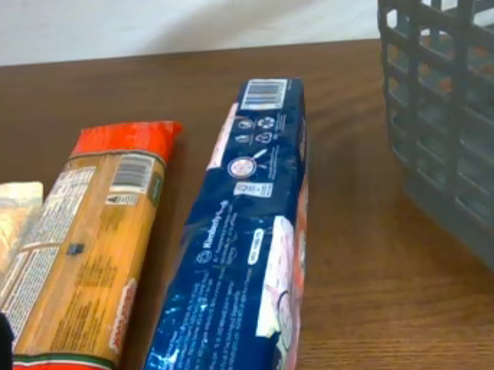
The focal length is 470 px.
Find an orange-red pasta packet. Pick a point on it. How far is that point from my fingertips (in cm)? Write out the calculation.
Where the fingertips would meet: at (280, 333), depth ≈ 9.5 cm
Orange-red pasta packet: at (84, 254), depth ≈ 30.0 cm
Forward = object depth - fingertip depth = 30.0 - 9.5 = 20.5 cm
Right of the fingertips ≈ -12.9 cm
Down from the fingertips ≈ 2.2 cm
Straight-line distance = √(forward² + right² + down²) = √(20.5² + (-12.9)² + 2.2²) = 24.3 cm
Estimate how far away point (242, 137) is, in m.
0.315
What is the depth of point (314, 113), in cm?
46.8
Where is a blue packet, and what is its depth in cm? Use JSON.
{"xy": [234, 254], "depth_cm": 23.2}
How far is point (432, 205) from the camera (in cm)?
32.4
